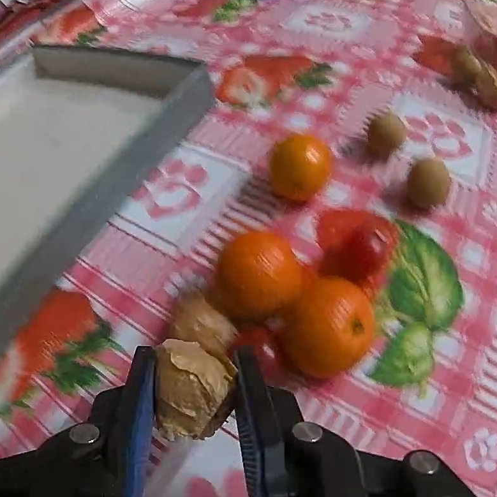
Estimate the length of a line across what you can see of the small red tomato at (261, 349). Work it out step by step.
True span ≈ 2.2 cm
Edges: (240, 331), (284, 368)
Span in pixels = √((284 - 240)² + (368 - 331)²) = 57 px
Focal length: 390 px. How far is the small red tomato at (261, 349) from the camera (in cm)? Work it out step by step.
Depth = focal length × true span / span in pixels = 390 × 2.2 / 57 = 15.1 cm
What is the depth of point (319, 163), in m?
0.179
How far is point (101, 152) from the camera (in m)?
0.250
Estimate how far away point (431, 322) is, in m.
0.150
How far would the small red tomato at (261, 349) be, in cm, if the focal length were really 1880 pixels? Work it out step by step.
Depth = focal length × true span / span in pixels = 1880 × 2.2 / 57 = 72.6 cm
